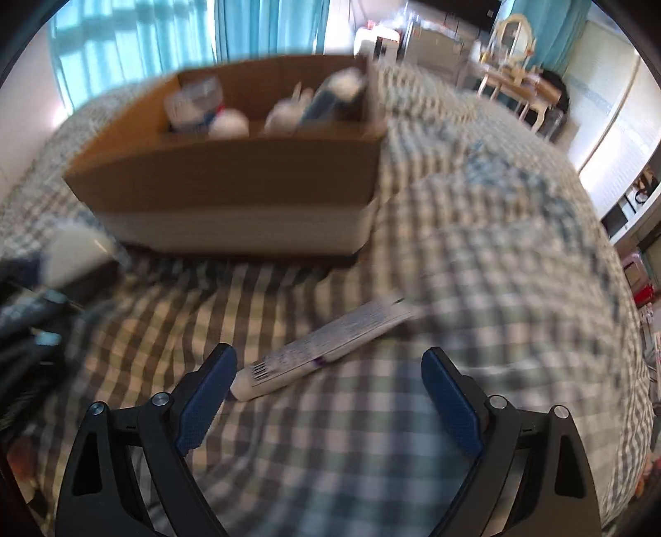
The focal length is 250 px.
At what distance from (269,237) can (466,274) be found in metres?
0.120

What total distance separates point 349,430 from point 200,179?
136 millimetres

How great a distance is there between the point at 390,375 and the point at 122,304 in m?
0.199

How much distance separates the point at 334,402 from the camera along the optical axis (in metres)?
0.115

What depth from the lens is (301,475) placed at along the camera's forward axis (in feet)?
0.292

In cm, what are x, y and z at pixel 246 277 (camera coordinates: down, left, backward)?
(0.0, 6.1, -17.9)

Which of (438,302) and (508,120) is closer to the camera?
(438,302)

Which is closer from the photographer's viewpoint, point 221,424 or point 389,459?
point 389,459

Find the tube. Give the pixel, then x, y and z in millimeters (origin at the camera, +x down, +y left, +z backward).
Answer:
(322,351), at (39, 4, -131)

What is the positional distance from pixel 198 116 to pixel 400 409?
0.916ft

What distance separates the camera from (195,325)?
158 mm

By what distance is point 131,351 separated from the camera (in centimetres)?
13.1

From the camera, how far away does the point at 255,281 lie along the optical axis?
17.8 cm

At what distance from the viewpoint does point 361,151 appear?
0.092 m

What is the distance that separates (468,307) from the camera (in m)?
0.119

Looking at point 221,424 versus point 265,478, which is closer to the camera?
point 265,478

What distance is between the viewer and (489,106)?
410 mm

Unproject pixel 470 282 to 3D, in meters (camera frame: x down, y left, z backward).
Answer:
(0.003, -0.081, -0.131)
